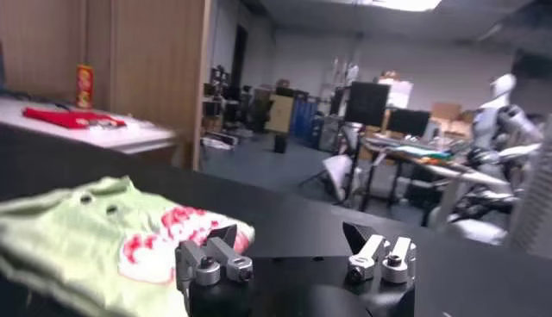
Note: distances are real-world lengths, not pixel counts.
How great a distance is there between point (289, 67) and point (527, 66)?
559.3cm

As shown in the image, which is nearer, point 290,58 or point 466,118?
point 466,118

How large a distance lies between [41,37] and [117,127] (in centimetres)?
109.5

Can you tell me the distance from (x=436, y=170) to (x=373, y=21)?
249.57 inches

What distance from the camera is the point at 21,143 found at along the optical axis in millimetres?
701

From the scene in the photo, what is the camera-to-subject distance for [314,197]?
3177mm

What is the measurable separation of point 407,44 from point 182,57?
7.078 metres

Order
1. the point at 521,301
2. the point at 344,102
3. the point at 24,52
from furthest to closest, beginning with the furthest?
the point at 344,102, the point at 24,52, the point at 521,301

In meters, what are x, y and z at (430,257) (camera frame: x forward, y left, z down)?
(0.486, -0.264, 0.161)

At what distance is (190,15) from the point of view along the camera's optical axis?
57.60 inches

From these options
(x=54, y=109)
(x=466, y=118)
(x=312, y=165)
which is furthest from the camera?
(x=466, y=118)

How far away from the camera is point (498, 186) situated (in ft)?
4.450

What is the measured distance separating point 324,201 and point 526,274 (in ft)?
8.743

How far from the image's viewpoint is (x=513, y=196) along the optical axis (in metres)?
1.299

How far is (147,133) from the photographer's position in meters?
1.120

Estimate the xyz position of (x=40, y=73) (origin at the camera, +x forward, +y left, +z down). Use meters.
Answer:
(1.661, 1.403, -0.530)

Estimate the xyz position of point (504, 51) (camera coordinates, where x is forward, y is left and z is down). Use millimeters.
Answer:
(6509, -5266, -2597)

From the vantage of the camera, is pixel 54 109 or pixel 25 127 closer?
pixel 25 127

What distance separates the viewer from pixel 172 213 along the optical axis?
1.272 ft

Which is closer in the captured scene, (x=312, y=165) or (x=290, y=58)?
(x=312, y=165)

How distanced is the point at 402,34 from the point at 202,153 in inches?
232.41

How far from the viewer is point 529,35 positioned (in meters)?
5.803

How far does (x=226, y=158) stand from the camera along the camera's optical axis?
422.5 cm
